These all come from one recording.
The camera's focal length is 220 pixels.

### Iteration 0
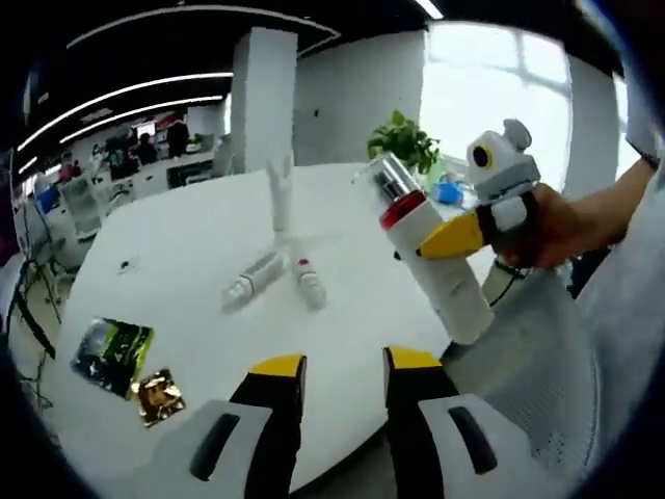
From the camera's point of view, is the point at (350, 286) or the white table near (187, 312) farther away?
The point at (350, 286)
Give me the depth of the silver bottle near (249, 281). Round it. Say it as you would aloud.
Twelve inches
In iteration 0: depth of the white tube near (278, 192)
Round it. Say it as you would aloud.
Sixteen inches

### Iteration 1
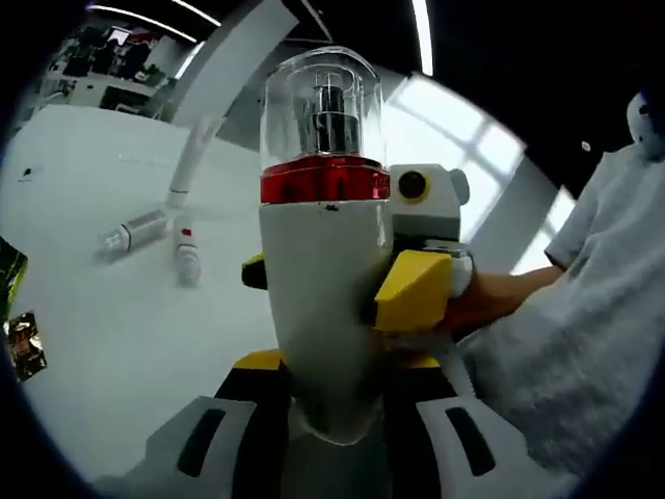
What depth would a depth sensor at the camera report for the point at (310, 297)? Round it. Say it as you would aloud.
Three inches
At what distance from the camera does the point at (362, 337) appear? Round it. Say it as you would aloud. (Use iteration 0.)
Eleven inches
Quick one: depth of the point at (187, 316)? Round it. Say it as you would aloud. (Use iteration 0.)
Ten inches

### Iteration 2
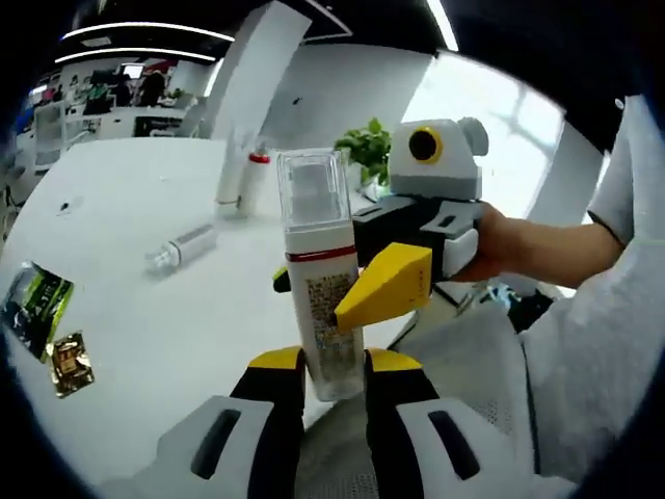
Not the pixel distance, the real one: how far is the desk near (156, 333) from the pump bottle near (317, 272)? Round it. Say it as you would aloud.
Eight inches
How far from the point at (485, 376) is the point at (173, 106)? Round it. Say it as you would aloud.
One hundred sixty-four inches
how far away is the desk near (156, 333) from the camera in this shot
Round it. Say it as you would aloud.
Six inches

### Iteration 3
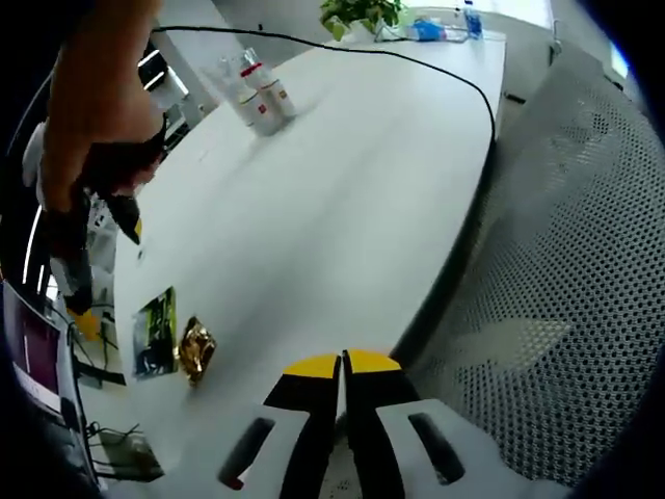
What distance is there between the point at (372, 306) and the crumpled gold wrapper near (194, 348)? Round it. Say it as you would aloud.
Eight inches
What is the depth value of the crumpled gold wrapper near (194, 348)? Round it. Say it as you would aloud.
Seven inches
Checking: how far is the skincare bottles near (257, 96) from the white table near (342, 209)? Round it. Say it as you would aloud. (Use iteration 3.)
Eleven inches

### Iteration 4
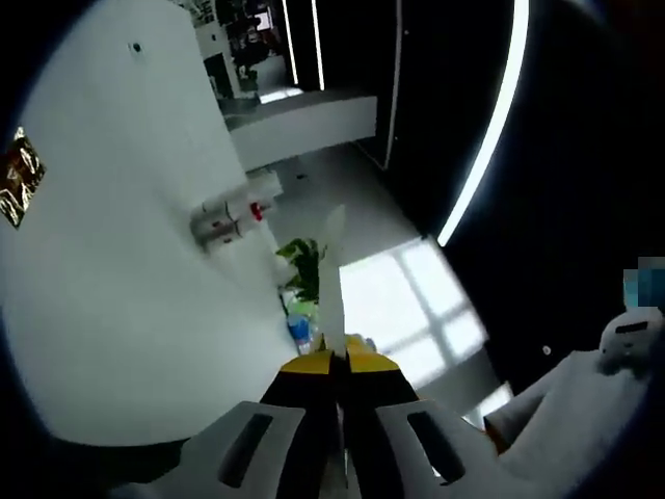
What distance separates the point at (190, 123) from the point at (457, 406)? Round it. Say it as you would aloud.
One hundred twenty-three inches
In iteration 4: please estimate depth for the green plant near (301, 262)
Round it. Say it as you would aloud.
Forty-six inches
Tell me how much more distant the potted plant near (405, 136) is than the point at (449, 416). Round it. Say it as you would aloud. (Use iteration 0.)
Thirty-four inches
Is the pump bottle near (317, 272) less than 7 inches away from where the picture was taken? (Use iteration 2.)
Yes
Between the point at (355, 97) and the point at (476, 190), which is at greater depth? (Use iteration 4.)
The point at (355, 97)
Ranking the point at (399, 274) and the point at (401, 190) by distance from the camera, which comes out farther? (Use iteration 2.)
The point at (401, 190)
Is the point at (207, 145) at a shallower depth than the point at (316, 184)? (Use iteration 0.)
No
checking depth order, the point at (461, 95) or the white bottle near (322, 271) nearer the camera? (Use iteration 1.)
The white bottle near (322, 271)
